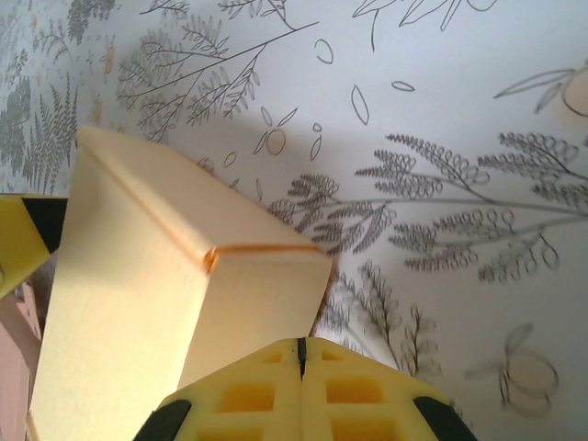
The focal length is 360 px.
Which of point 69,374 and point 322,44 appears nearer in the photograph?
point 322,44

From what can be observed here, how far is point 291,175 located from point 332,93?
30mm

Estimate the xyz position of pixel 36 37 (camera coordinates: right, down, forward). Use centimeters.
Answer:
(-25.4, -17.8, 34.6)

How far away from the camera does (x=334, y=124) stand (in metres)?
0.11

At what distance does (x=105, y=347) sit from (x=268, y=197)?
0.243 feet

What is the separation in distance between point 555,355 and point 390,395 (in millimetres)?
39

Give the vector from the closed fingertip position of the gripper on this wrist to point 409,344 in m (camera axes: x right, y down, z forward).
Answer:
(0.029, -0.003, 0.001)

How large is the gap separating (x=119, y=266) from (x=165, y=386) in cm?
4.0

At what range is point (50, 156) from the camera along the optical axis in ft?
0.99

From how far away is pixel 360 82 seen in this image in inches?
4.23

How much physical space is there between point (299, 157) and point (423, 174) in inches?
1.72

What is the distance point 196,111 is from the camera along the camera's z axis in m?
0.16

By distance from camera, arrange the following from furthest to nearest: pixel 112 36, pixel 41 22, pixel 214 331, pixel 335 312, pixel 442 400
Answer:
pixel 41 22 → pixel 112 36 → pixel 335 312 → pixel 214 331 → pixel 442 400

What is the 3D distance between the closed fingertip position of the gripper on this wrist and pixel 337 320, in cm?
2.0

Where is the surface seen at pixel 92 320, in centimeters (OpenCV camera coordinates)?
(-7.2, 3.5, 12.4)

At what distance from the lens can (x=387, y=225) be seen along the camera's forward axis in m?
0.10

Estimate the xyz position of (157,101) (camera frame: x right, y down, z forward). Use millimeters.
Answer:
(-73, -62, 186)

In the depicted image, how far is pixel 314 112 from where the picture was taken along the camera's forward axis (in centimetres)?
11.8

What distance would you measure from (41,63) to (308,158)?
34.4 cm

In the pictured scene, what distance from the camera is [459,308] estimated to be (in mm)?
87

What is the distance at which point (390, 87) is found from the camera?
10.1 cm

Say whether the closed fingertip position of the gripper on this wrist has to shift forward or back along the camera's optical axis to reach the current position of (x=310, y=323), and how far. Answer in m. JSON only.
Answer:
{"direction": "forward", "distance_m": 0.019}

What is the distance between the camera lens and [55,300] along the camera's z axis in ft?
0.50

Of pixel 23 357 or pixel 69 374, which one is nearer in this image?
pixel 69 374

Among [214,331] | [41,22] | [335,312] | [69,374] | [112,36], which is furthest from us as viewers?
[41,22]

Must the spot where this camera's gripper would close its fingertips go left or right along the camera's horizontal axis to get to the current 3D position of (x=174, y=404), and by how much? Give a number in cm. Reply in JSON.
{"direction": "left", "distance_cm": 2.2}
